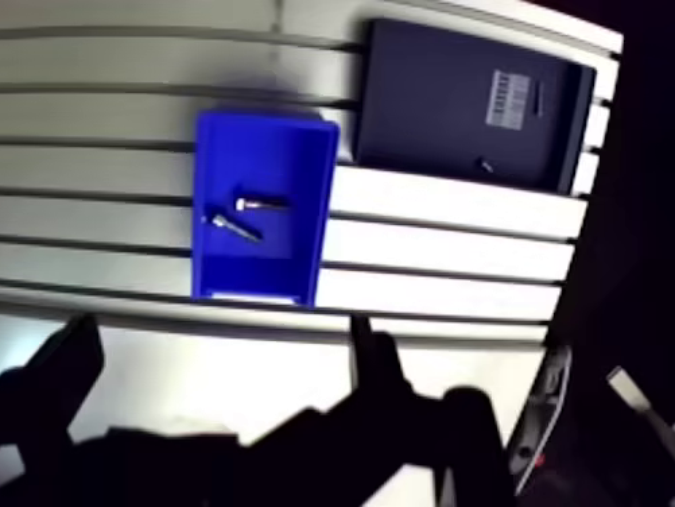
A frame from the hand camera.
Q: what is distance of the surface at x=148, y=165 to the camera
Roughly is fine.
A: approximately 43 cm
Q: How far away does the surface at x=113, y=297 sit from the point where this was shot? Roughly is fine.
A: approximately 48 cm
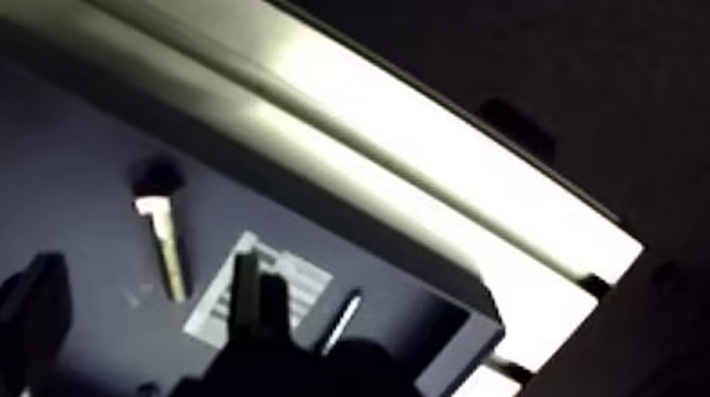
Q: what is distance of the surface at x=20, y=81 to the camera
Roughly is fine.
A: approximately 21 cm
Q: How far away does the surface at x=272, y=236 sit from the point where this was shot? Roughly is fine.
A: approximately 24 cm
